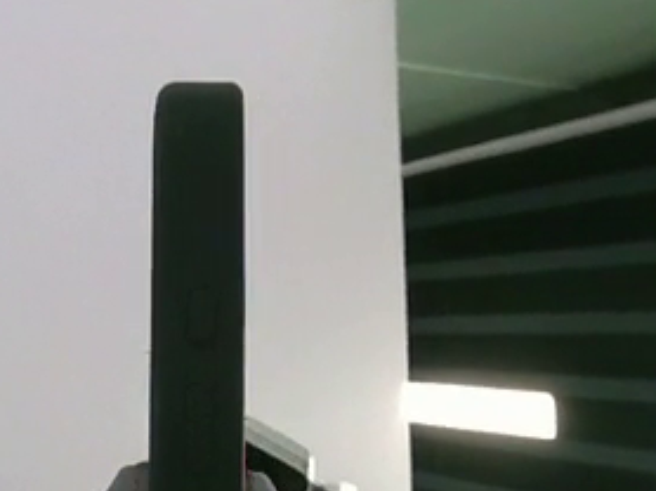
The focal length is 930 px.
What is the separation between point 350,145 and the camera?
0.93 metres

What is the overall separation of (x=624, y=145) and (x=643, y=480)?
32.55 inches

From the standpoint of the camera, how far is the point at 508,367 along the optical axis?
2.76 metres

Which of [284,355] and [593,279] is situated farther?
[593,279]

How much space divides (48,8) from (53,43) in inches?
1.16

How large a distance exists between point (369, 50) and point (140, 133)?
25.8cm

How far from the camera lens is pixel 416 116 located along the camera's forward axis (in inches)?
105.74

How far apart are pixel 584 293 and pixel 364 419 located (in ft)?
5.58

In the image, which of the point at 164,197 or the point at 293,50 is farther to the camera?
the point at 293,50

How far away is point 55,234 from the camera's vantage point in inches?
30.43

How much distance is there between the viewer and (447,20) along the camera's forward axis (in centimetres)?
207.0

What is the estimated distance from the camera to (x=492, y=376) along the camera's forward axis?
282.6cm

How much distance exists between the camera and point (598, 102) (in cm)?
240.0

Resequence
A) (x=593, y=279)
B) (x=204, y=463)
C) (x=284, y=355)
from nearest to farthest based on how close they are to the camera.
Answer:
1. (x=204, y=463)
2. (x=284, y=355)
3. (x=593, y=279)

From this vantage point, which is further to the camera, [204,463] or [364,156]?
[364,156]

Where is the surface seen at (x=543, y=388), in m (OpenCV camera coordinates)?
(0.595, 0.403, 2.650)

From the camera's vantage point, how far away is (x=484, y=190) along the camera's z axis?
2.77 metres

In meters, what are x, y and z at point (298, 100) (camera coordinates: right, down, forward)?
(-0.031, -0.134, 0.906)

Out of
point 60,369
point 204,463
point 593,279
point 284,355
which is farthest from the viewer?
point 593,279

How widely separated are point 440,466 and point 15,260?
2479 mm

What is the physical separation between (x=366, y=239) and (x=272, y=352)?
153 millimetres

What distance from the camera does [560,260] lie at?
2.57m

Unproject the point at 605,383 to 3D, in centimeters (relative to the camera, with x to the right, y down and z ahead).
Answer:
(70.6, 36.1, 246.2)
